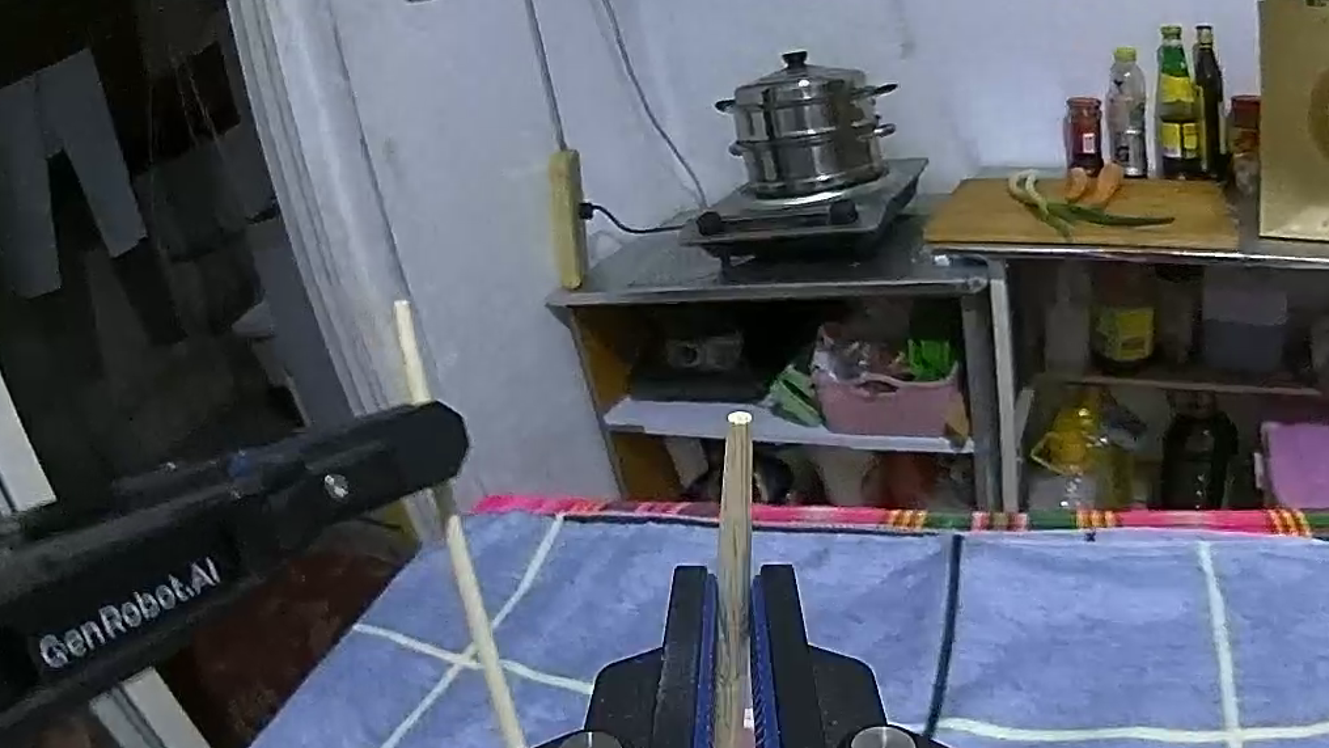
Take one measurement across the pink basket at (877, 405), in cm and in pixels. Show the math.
Real size ≈ 22.0 cm
Edges: (820, 408), (957, 403)
Size in the image = √((957 − 820)² + (408 − 403)²) = 137 px
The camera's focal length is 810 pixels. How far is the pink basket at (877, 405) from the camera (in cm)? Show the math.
Distance from the camera = focal length × real size / size in the image = 810 × 22.0 / 137 = 130.1 cm
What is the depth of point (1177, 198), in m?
1.064
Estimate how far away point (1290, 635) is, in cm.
36.8
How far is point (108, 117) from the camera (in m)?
1.926
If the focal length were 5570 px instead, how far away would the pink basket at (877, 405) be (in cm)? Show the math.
Distance from the camera = focal length × real size / size in the image = 5570 × 22.0 / 137 = 894.5 cm
